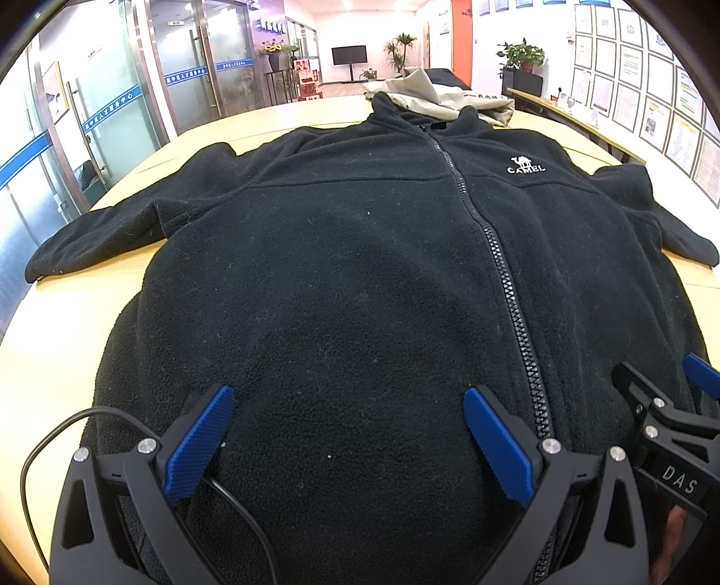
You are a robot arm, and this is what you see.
Operator: Locate a black fleece jacket with one point.
Robot: (360,270)
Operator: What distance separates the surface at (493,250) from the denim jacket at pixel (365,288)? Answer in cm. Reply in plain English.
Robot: This image doesn't seem to have a denim jacket in it.
Operator: Give a pixel on the beige garment, and its distance along the optical axis in cm.
Robot: (443,97), 41.8 cm
Operator: How far away does the surface at (443,329) sit from the point where this was shot? Answer in cm. Reply in plain English.
Robot: The camera is separated from the surface at (443,329) by 13.2 cm.
